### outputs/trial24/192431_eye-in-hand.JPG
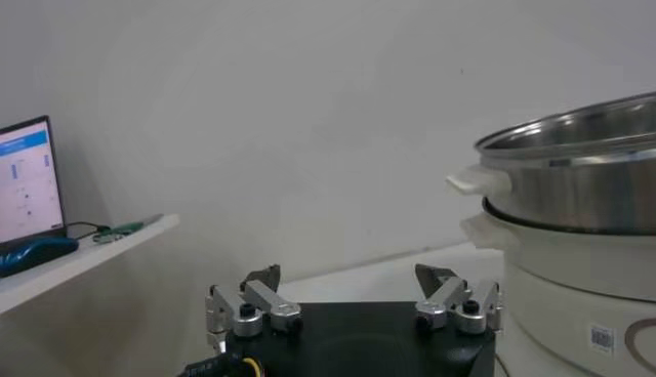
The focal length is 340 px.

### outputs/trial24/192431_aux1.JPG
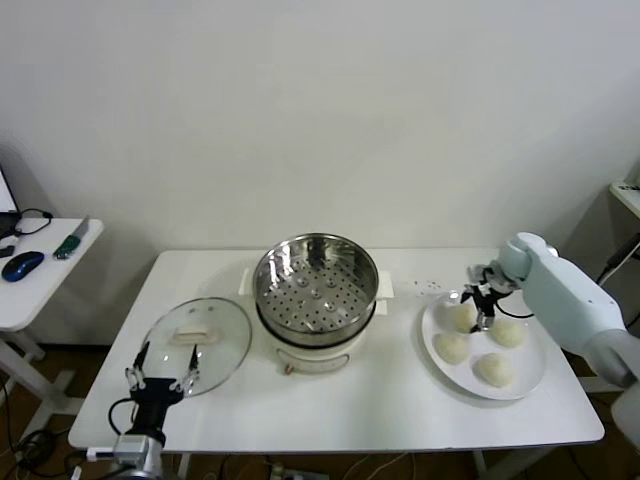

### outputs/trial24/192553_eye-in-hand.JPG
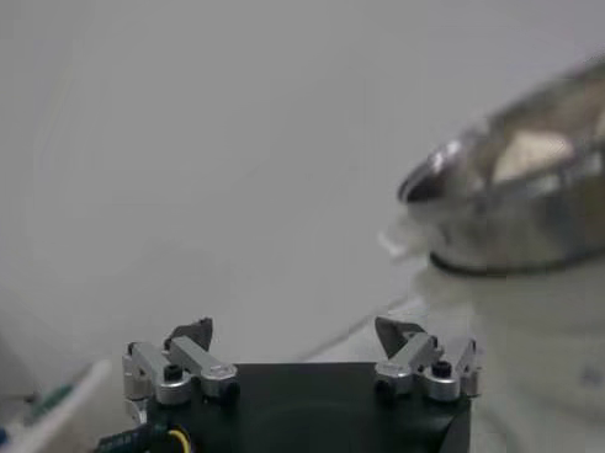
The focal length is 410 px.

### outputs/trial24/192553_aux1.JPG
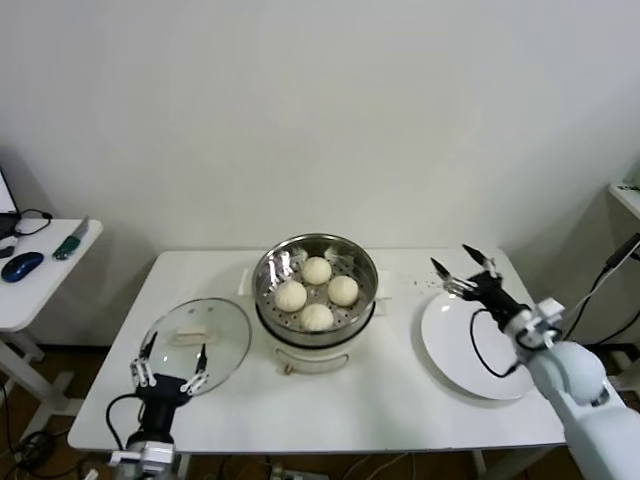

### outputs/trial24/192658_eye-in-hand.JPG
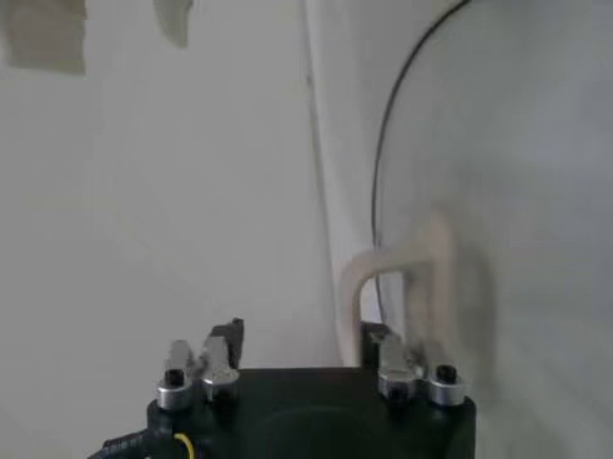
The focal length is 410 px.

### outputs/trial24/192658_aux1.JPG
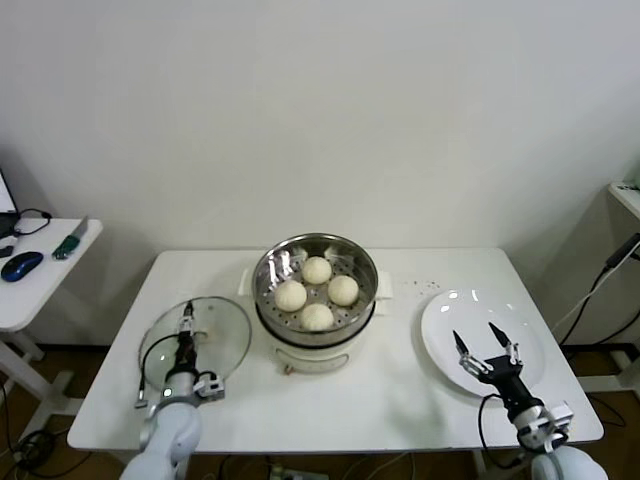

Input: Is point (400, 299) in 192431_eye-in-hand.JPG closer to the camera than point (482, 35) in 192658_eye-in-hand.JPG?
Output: no
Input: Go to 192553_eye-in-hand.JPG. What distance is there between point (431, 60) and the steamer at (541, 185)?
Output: 18.0 inches
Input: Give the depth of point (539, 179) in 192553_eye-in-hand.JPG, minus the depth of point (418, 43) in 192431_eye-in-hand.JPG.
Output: -14.0 inches
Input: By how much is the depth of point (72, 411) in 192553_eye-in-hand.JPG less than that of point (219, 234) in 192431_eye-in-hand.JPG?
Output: 8.9 inches
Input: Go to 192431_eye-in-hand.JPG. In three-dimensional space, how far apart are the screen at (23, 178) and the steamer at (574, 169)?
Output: 35.4 inches
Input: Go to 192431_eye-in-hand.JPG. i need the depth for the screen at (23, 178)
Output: 26.1 inches
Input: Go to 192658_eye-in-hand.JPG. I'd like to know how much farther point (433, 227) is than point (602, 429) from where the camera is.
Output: 3.8 inches
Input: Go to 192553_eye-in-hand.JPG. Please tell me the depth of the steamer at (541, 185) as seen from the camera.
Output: 10.4 inches
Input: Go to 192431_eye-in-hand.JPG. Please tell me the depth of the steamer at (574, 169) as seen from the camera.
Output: 10.1 inches
